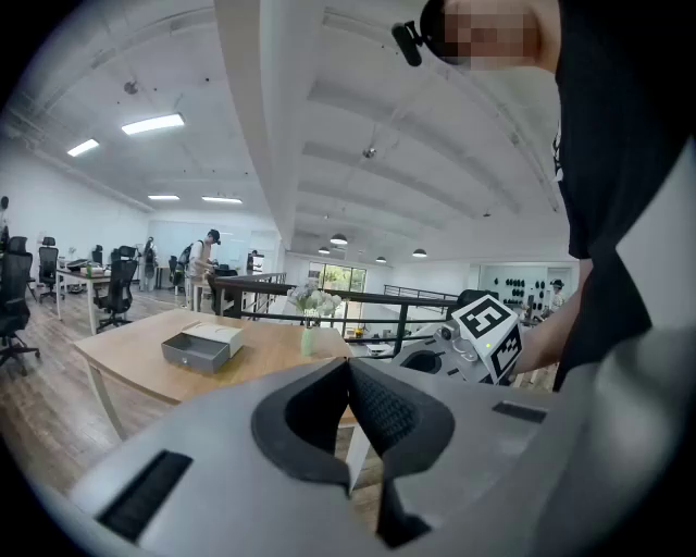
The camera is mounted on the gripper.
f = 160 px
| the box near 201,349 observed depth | 51 cm |
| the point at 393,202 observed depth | 463 cm |
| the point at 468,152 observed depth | 228 cm |
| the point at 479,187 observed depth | 311 cm |
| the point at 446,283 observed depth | 564 cm |
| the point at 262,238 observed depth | 518 cm |
